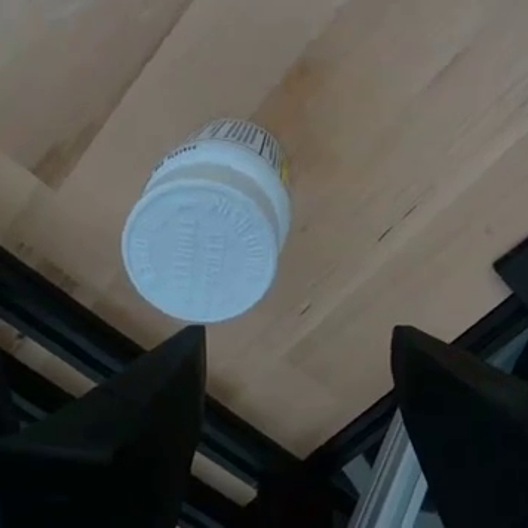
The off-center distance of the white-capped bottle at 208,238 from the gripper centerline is 2.6 cm left.
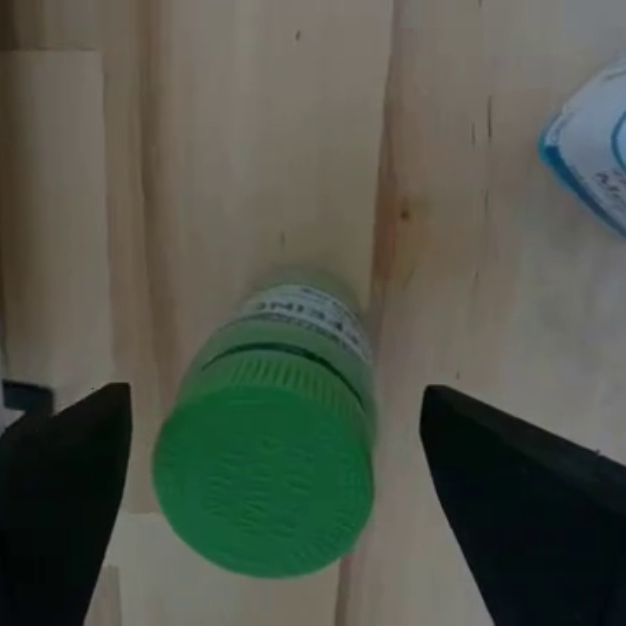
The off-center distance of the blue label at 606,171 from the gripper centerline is 7.5 cm right.
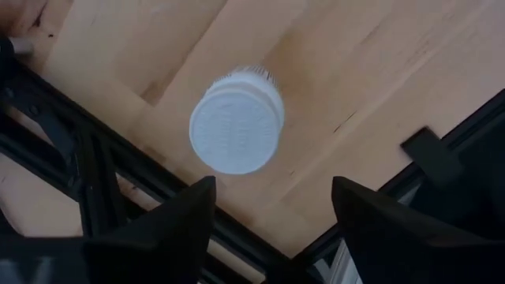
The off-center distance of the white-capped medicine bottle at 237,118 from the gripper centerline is 1.8 cm left.
